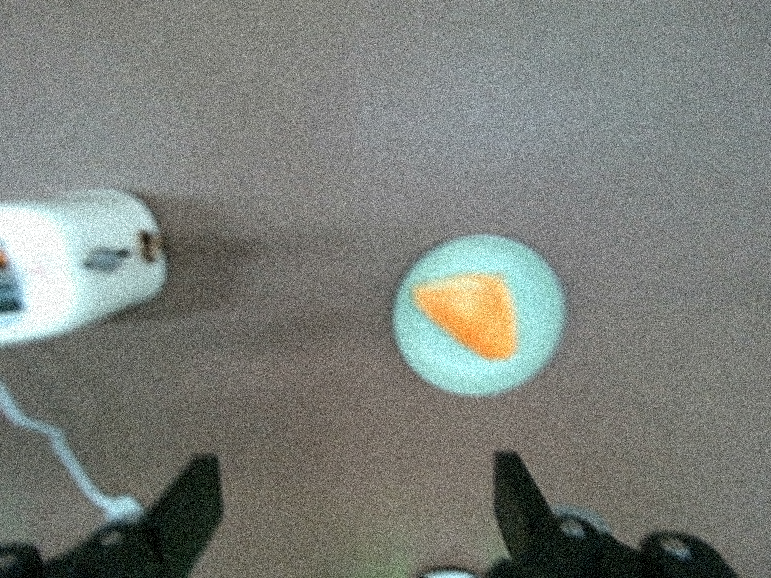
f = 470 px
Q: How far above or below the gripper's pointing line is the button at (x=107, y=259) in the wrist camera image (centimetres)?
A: up: 4.6
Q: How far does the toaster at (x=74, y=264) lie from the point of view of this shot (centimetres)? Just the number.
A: 41.5
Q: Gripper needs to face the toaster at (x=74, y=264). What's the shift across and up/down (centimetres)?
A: left: 27.8, up: 4.3
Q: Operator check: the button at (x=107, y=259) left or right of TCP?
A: left
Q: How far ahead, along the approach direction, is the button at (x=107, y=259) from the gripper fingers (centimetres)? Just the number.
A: 28.2
